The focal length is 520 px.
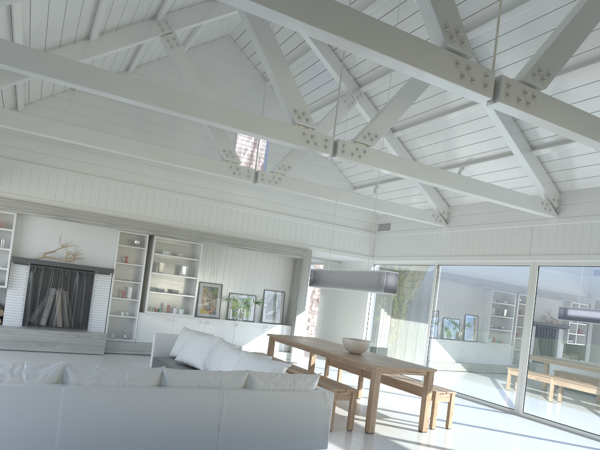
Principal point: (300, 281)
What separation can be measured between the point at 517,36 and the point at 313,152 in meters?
2.97

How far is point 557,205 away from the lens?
25.6 feet

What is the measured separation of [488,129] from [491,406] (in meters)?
4.41

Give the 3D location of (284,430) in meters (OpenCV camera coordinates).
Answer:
(-0.14, 1.32, 4.57)

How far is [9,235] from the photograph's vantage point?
8721 millimetres

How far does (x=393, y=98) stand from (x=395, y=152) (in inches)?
115

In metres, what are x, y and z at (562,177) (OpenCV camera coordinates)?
(3.86, -1.53, 7.58)

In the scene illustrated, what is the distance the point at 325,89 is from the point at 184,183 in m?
3.16

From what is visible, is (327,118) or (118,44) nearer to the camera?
(118,44)

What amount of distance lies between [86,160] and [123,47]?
256 cm

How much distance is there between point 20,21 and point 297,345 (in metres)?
5.08

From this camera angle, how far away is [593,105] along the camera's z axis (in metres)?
6.40

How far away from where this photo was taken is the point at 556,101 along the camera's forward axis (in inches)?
166

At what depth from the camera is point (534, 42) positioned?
20.5 ft

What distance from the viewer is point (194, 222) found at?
32.5ft

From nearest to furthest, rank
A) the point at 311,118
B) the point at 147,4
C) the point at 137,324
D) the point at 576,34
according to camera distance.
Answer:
the point at 576,34 < the point at 311,118 < the point at 147,4 < the point at 137,324

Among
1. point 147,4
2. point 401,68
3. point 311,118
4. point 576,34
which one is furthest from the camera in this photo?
point 147,4

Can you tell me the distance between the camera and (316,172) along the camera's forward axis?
1110cm

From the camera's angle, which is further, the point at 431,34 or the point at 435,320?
the point at 435,320

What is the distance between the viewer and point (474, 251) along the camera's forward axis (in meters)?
9.19

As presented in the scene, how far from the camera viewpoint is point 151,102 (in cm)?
496

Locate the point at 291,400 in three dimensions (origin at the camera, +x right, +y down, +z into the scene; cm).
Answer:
(-8, 106, 459)

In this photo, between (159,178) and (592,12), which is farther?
(159,178)
